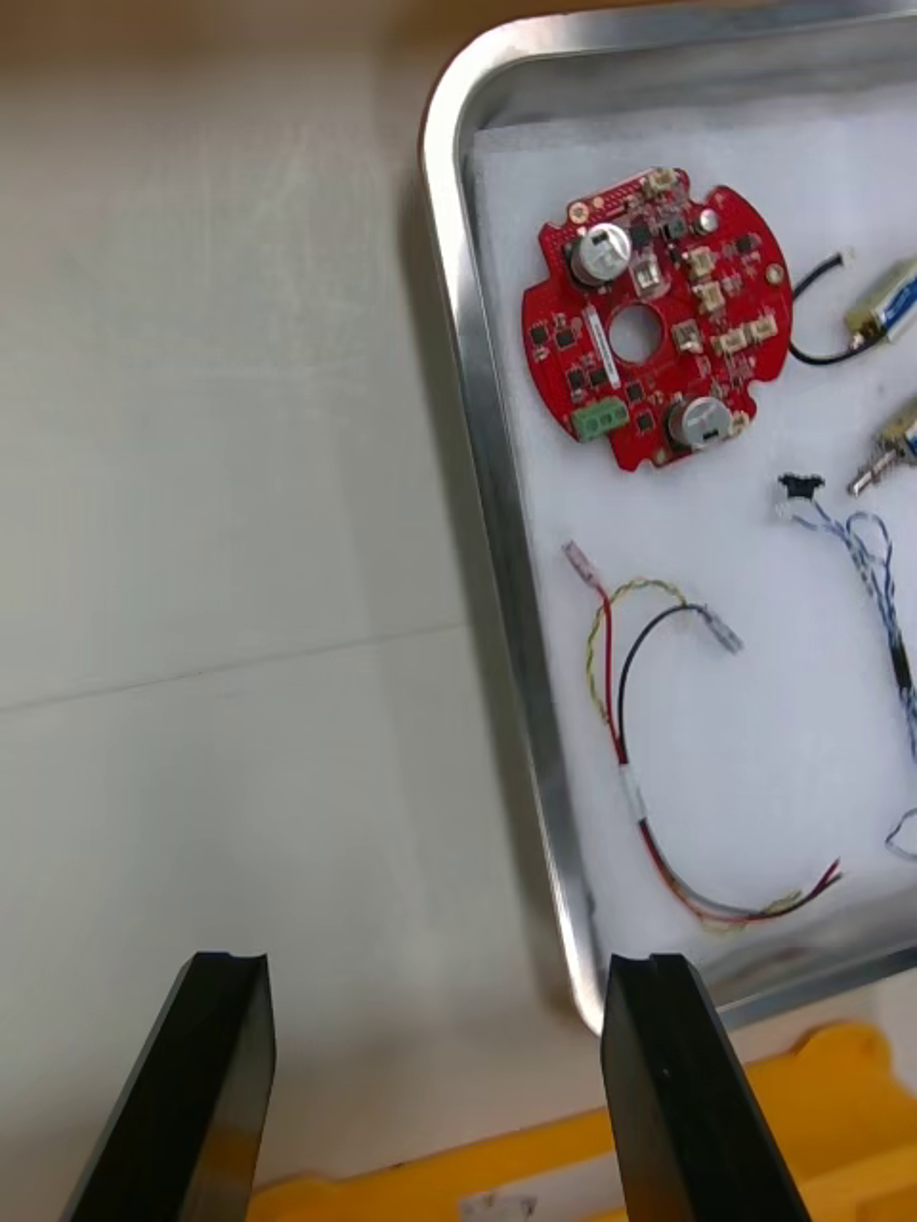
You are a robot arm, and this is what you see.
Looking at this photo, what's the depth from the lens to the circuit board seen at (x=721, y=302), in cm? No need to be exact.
Close to 26 cm.
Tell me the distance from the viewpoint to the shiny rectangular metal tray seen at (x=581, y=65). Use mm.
Depth: 229 mm.
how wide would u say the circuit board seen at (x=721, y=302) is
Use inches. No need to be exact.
4 in or so.
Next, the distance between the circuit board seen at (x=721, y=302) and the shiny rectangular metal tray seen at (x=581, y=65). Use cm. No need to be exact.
Estimated: 9 cm.
